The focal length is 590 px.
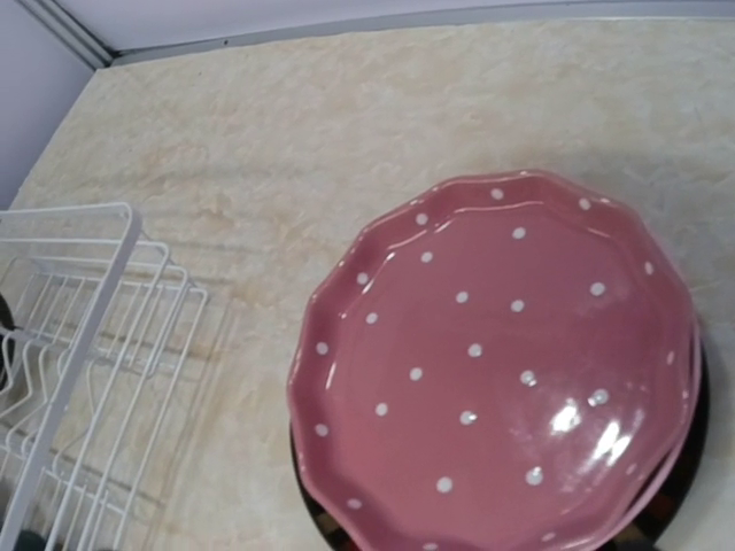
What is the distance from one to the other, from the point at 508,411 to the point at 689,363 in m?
0.079

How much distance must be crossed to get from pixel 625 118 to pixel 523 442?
0.754 ft

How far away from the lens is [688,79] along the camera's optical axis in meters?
0.343

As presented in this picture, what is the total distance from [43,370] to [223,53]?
15.53 inches

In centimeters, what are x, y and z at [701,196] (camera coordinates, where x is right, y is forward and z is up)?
(19.4, 30.5, 4.5)

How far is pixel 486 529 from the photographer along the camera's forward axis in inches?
9.11

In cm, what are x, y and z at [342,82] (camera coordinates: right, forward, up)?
(-1.7, 50.5, 17.2)

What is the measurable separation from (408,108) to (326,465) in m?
0.286

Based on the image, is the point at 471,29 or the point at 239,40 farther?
the point at 239,40

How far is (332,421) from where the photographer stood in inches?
11.54

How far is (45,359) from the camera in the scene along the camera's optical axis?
0.531 metres

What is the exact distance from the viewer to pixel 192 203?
52.6cm

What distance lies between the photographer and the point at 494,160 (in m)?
0.387

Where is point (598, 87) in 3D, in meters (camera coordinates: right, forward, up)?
(0.162, 0.374, 0.129)

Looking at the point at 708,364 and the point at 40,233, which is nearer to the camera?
the point at 708,364

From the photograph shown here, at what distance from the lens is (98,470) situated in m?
0.429

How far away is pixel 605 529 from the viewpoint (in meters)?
0.196

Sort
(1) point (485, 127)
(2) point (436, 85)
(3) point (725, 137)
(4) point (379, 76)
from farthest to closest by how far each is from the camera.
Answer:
(4) point (379, 76) → (2) point (436, 85) → (1) point (485, 127) → (3) point (725, 137)

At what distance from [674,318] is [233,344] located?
0.985 feet

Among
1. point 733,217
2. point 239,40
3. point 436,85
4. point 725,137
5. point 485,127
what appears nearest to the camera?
point 733,217

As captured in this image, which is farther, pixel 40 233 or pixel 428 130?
pixel 40 233

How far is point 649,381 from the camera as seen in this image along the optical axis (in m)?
0.218
